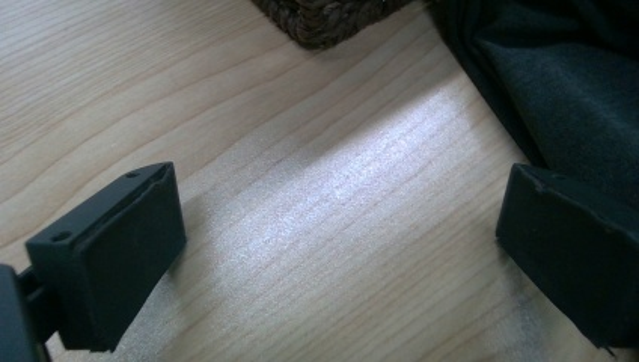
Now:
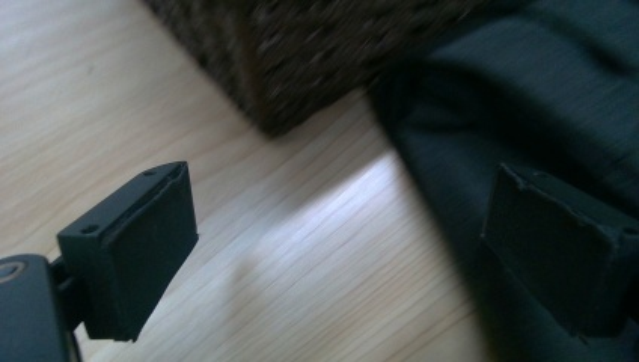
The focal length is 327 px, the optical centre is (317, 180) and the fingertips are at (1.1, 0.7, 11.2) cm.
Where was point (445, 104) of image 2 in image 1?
[541, 6]
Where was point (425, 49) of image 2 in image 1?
out of view
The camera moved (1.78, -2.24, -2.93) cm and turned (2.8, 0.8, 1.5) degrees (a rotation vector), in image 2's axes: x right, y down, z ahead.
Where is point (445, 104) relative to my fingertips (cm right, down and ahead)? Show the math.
In image 1: (541, 6)
Lens distortion: small
Without the rotation = (541, 6) rotated by (-2.8, -0.8, -1.5) degrees = (525, 22)
Shift in y = 22 - 104 = -82 px
Pixels from centre = 22 - 180 = -158 px
Depth = (focal length * move down - pixels from centre * move ahead) / shift = (327 * (-2.24) - (-158) * (-2.93)) / (-82) = (-732.48 - 462.94) / (-82) = -1195.42 / (-82) = 14.6 cm
Right of the camera = (x - centre x) * depth / focal length = (445 - 317) * 14.6 / 327 = 5.7 cm
Down from the camera = (y - centre y) * depth / focal length = (104 - 180) * 14.6 / 327 = -3.4 cm
From the fingertips = (right, down, depth) - fingertips = (5.7, -3.4, 14.6) - (1.1, 0.7, 11.2) = (4.6, -4.1, 3.4) cm
Would closing now pinch that exact spot? no
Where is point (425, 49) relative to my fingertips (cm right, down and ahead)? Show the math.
In image 1: out of view, so can't triangulate
Depth by eye ≈ 14.4 cm
Right of the camera = (x - centre x) * depth / focal length = (425 - 317) * 14.4 / 327 = 4.8 cm
Down from the camera = (y - centre y) * depth / focal length = (49 - 180) * 14.4 / 327 = -5.8 cm
From the fingertips = (right, down, depth) - fingertips = (4.8, -5.8, 14.4) - (1.1, 0.7, 11.2) = (3.7, -6.5, 3.2) cm
Would closing now pinch that exact spot? no
